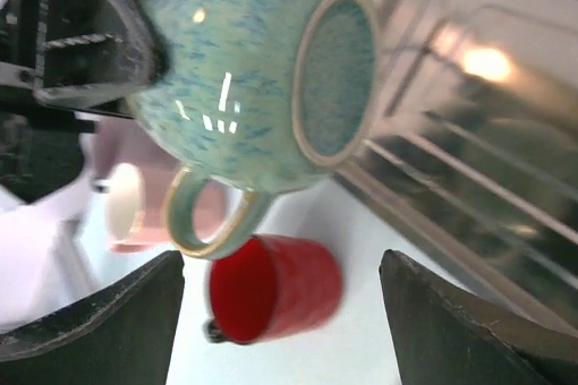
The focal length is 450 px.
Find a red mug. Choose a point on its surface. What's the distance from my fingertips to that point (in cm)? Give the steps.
Where the fingertips would meet: pixel (278, 254), depth ≈ 14.9 cm
Red mug: pixel (263, 306), depth ≈ 39.9 cm
Ahead = object depth − fingertip depth = 39.9 − 14.9 = 25.0 cm
Right of the fingertips ≈ -1.5 cm
Down from the fingertips ≈ 7.5 cm
Distance = √(ahead² + right² + down²) = √(25.0² + (-1.5)² + 7.5²) = 26.1 cm
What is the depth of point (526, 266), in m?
0.284
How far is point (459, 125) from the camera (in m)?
0.325
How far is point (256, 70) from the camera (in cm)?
15.2
